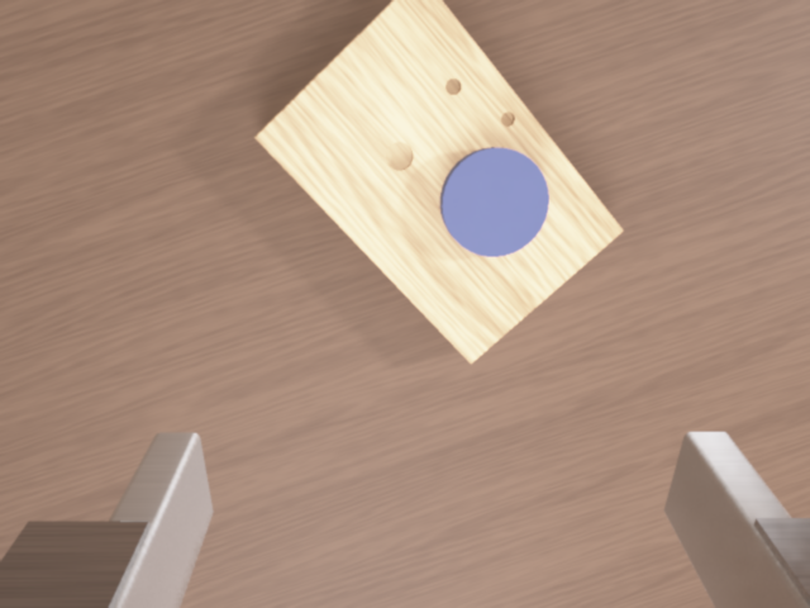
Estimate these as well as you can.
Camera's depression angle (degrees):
73
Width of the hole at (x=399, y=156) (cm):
1.1
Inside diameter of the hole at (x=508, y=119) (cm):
0.5
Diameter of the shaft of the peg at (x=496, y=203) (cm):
4.2
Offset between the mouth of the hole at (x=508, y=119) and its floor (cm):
0.3
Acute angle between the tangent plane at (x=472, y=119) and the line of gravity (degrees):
90
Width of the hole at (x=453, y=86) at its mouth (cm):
0.6
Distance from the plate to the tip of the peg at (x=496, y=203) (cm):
0.7
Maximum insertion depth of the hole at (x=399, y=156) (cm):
0.4
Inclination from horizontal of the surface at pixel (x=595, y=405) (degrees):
0
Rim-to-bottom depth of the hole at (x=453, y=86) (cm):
0.5
